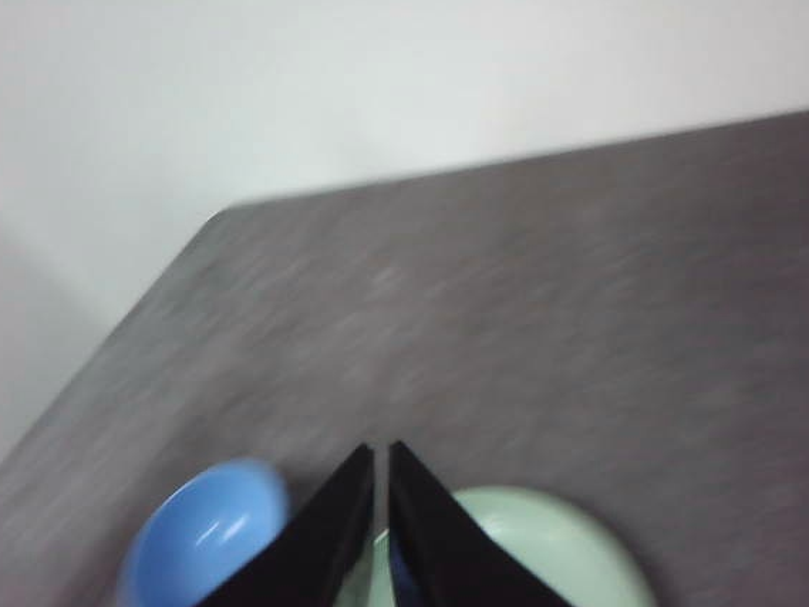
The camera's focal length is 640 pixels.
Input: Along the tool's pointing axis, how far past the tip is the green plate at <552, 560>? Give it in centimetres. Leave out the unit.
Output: 21.4
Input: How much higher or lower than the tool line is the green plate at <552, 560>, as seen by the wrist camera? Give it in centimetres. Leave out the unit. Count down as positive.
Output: 21.9
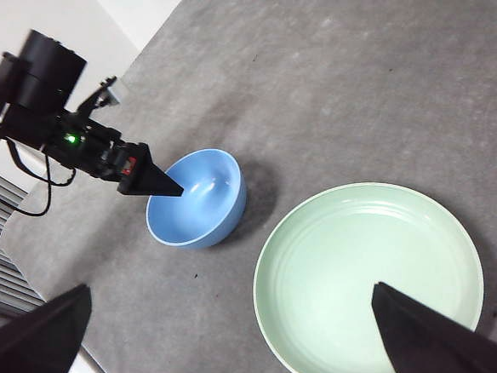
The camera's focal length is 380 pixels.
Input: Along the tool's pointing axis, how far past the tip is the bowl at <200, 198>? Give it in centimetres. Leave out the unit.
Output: 38.5
